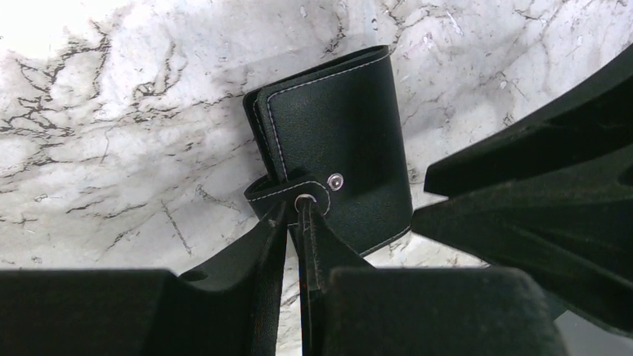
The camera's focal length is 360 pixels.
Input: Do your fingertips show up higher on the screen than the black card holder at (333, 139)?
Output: No.
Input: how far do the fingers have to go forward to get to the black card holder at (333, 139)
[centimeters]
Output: About 3.2 centimeters, forward only.
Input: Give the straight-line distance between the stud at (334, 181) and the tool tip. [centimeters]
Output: Estimated at 3.0 centimeters.
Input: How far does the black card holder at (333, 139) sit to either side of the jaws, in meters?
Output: That's 0.018 meters to the right.
